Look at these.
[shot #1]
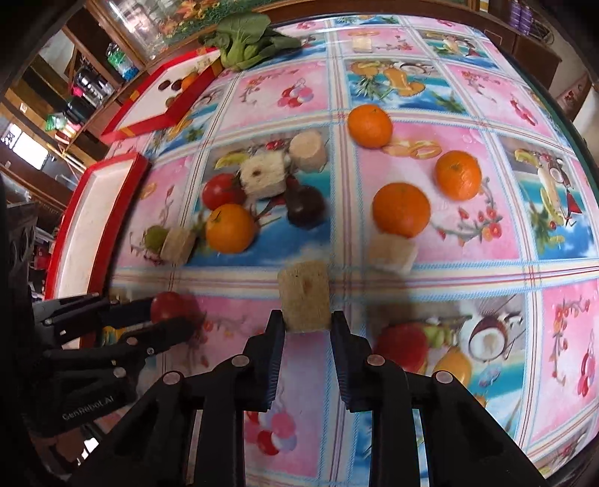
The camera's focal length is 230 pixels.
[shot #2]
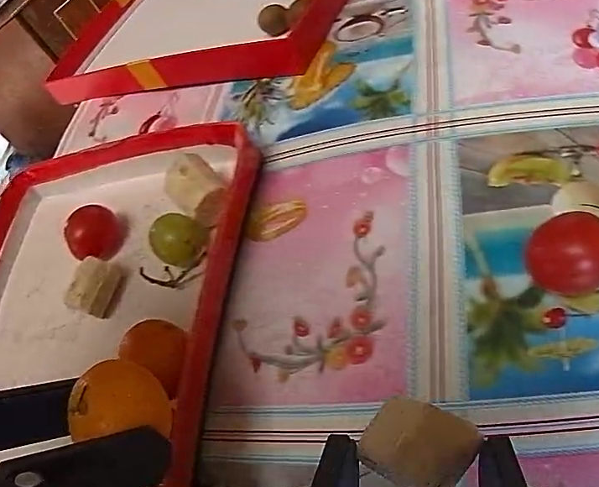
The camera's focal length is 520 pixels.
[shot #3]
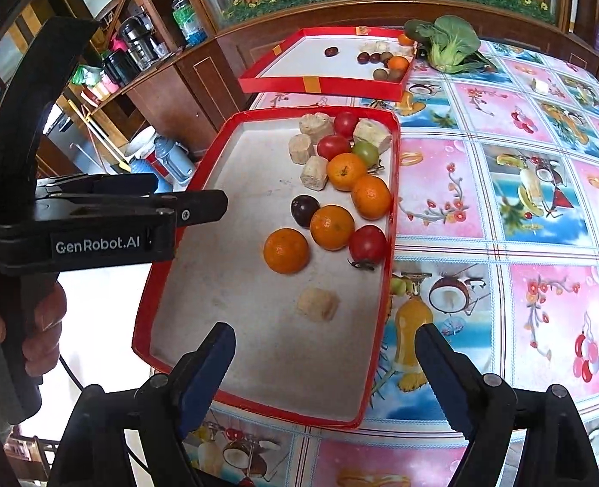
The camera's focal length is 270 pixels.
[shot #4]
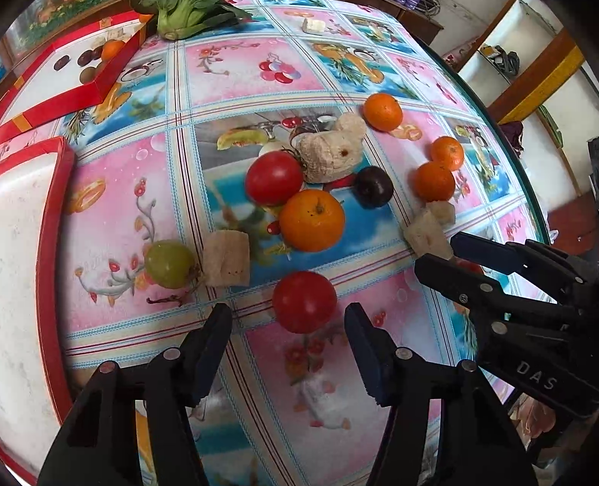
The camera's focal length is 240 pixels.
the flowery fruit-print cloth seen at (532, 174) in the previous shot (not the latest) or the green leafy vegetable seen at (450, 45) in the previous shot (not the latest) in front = the flowery fruit-print cloth
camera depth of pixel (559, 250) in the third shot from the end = 16.6 centimetres
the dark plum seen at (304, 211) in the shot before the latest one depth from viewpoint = 22.1 centimetres
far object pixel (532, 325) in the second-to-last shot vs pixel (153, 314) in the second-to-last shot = pixel (153, 314) in the second-to-last shot
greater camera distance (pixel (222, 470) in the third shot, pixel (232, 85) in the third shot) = pixel (232, 85) in the third shot
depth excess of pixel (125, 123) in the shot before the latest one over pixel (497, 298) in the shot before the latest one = 137.1 centimetres
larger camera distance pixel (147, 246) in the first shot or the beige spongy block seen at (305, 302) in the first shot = pixel (147, 246) in the first shot
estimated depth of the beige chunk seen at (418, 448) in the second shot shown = 10.3 centimetres
